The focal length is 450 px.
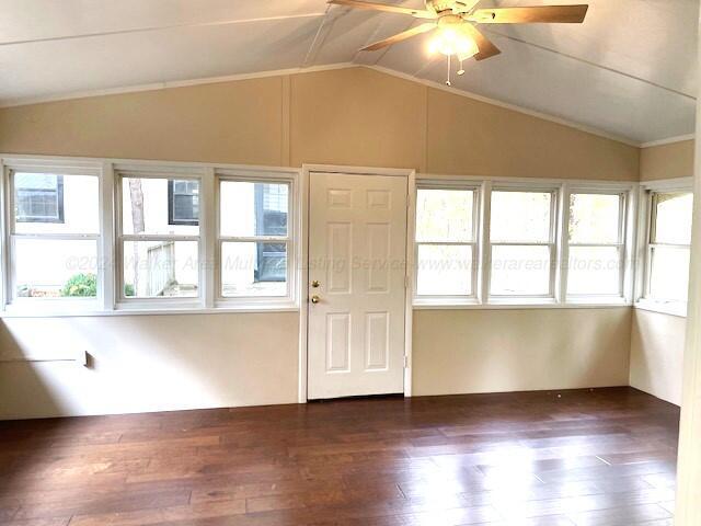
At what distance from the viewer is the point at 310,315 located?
3.79 m

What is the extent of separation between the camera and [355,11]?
106 inches

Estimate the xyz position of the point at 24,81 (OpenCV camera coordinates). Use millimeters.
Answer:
(-2126, -1182, 2920)

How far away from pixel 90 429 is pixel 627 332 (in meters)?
4.75

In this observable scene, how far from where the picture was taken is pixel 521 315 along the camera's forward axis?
13.7ft

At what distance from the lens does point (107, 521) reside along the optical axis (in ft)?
7.19

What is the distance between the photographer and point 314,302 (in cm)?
379

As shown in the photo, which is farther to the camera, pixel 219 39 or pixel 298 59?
pixel 298 59

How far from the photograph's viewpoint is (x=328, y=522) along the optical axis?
2209 millimetres

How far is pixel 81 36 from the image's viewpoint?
246 cm

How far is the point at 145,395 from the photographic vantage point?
3.55 meters

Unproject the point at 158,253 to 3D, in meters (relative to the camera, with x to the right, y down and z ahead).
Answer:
(-1.55, -0.08, 3.62)

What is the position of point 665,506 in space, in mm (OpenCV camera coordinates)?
(1679, 1299, 2387)

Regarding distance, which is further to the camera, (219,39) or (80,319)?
(80,319)

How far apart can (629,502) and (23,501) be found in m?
3.23

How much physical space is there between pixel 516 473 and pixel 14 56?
12.5ft

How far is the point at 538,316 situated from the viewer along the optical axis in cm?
420

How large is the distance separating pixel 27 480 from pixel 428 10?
327 cm

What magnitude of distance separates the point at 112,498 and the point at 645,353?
14.7 ft

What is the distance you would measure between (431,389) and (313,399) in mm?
1061

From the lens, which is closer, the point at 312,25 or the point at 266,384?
the point at 312,25
